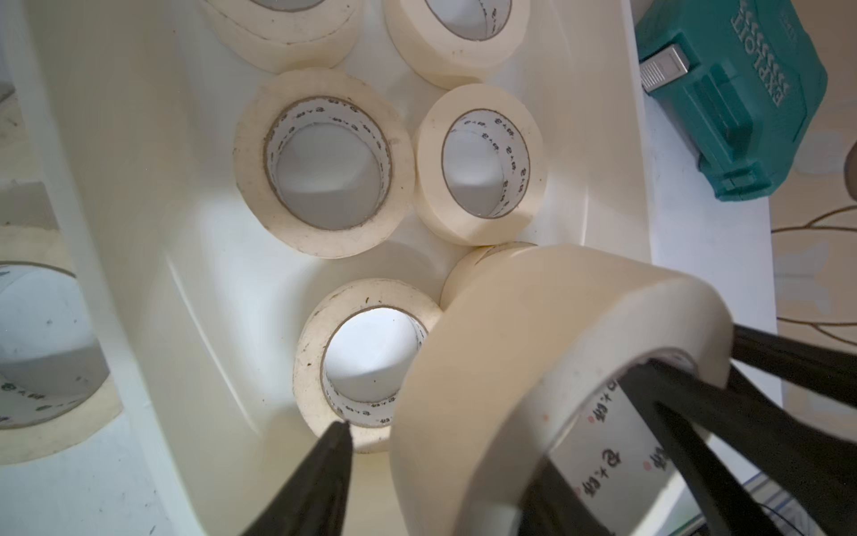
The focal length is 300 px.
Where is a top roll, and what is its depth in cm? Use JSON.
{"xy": [456, 51], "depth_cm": 22.4}
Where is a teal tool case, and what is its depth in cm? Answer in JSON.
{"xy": [745, 99], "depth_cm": 32.3}
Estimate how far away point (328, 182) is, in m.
0.229
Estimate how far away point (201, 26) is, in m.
0.200
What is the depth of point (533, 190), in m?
0.248
